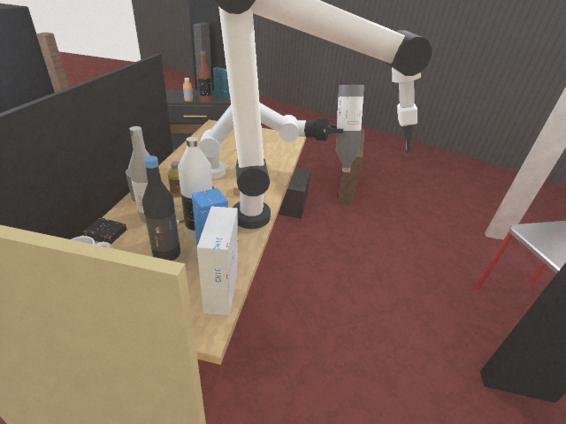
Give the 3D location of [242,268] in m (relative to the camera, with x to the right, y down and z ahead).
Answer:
(-0.112, 0.159, 0.945)

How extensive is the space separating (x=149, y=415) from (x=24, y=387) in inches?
11.19

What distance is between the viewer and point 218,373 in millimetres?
1465

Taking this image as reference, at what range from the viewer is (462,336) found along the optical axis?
1713 mm

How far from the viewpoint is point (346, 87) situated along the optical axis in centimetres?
117.2

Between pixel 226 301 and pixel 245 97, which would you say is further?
pixel 245 97

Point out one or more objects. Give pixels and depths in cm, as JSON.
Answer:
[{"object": "box", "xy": [105, 230], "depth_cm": 99.2}, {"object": "bottle", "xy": [193, 180], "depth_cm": 89.8}]

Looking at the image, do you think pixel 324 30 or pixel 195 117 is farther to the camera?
pixel 195 117

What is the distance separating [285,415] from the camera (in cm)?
134.7

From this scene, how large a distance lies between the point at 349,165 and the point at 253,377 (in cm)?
98.3

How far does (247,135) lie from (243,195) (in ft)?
0.670

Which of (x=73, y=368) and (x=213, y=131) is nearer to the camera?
(x=73, y=368)

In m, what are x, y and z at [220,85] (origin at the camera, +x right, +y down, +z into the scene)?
(-0.421, -0.858, 2.293)

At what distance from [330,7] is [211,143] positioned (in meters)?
0.613

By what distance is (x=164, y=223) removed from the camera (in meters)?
0.866

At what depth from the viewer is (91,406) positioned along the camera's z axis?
2.242ft

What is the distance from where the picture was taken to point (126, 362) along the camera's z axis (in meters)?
0.543

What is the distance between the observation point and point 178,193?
1189 mm
